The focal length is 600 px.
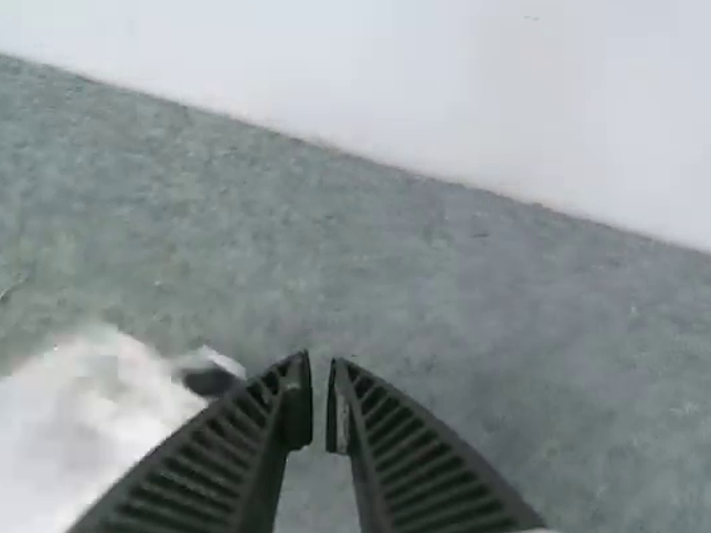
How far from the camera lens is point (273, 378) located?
0.399 feet

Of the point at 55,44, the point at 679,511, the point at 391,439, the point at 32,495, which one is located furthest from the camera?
the point at 55,44

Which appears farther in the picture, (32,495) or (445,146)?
(445,146)

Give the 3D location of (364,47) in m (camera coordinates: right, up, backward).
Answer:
(0.005, 0.134, -0.361)

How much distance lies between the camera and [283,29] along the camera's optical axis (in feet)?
1.184

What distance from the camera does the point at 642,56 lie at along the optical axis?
1.091 feet

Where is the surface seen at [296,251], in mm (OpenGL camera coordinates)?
(-37, 9, -370)

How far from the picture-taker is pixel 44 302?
0.322 meters

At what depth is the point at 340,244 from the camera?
1.246 feet

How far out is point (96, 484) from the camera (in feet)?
0.926

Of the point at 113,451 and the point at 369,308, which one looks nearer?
the point at 113,451

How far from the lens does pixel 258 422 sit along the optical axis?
109 mm

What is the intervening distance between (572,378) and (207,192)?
0.253m

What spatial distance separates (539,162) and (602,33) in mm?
101

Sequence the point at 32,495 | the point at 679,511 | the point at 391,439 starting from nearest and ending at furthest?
1. the point at 391,439
2. the point at 32,495
3. the point at 679,511

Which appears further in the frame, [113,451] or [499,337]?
[499,337]

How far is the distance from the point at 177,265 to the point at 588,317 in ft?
0.851

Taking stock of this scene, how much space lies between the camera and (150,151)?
388 mm

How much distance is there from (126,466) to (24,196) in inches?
6.79

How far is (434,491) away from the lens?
9.0cm

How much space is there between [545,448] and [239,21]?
0.307 m

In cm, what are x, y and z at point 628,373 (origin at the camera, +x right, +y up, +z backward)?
(16.9, -6.6, -37.1)

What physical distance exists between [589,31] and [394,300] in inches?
7.40
